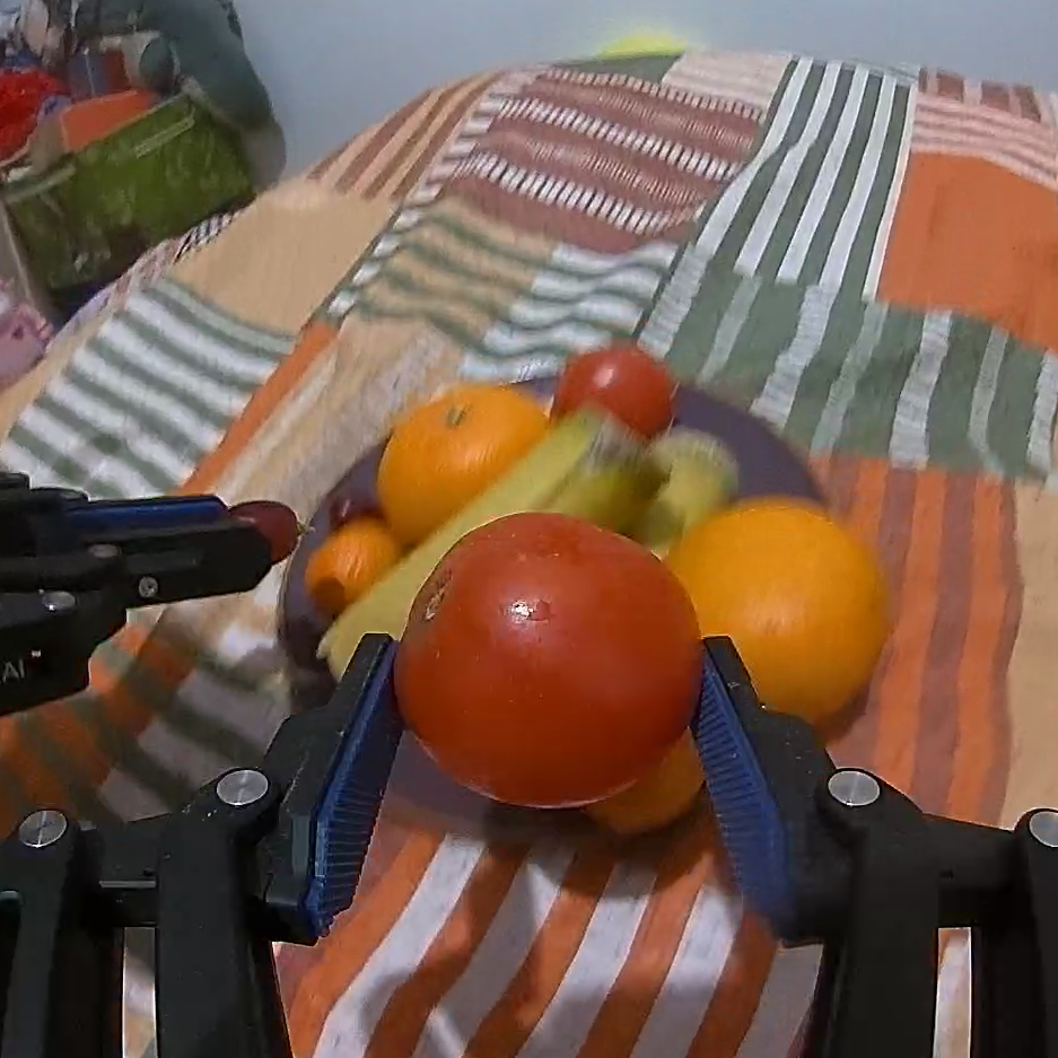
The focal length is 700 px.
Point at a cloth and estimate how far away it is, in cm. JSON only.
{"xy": [915, 269], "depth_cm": 32.5}
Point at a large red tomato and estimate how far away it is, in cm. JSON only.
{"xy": [545, 676], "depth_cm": 9.6}
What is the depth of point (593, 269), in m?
0.372
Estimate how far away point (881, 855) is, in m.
0.061
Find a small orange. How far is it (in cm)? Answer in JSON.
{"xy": [357, 554], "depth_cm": 22.0}
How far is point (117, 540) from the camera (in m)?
0.135
